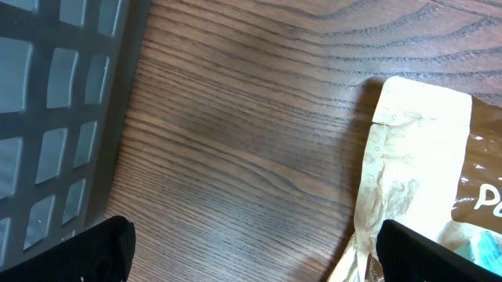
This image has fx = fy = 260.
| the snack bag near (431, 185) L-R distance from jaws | Right by 8.7 cm |
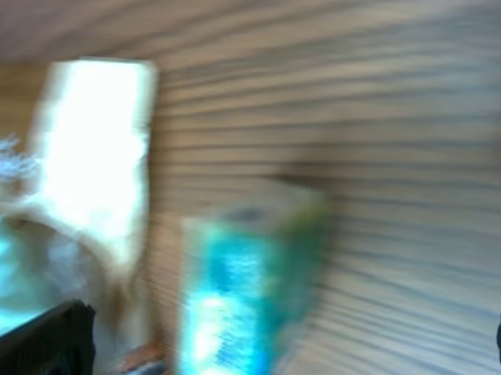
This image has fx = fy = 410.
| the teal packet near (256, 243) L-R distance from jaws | Left by 1.5 cm |
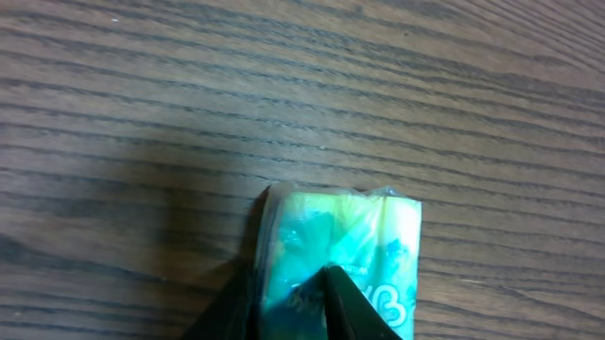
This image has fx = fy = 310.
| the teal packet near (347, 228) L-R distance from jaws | Right by 1.4 cm |
